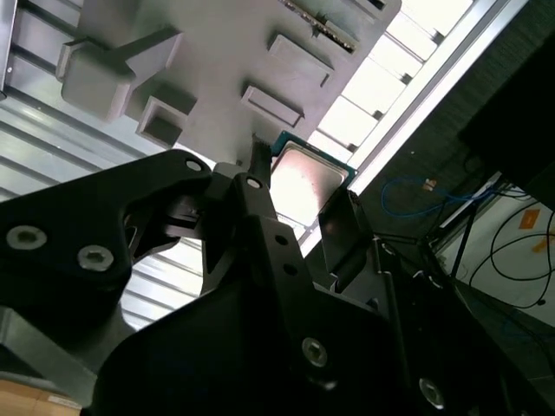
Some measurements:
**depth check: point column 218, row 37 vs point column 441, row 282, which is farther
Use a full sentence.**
Between point column 218, row 37 and point column 441, row 282, the one lying at greater depth is point column 218, row 37.

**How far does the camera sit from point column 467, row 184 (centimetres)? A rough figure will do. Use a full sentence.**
The z-distance from the camera to point column 467, row 184 is 134 centimetres.

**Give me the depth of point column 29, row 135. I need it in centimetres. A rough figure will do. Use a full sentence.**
The estimated depth of point column 29, row 135 from the camera is 34 centimetres.

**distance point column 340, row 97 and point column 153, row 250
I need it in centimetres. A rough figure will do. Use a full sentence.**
The direct distance between point column 340, row 97 and point column 153, row 250 works out to 26 centimetres.

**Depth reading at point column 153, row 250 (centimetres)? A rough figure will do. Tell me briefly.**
Point column 153, row 250 sits 10 centimetres from the camera.

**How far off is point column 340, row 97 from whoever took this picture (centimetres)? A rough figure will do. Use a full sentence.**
Relative to the camera, point column 340, row 97 sits at a depth of 32 centimetres.

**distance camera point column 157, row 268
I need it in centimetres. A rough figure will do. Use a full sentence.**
Measured from the camera, point column 157, row 268 is 44 centimetres away.

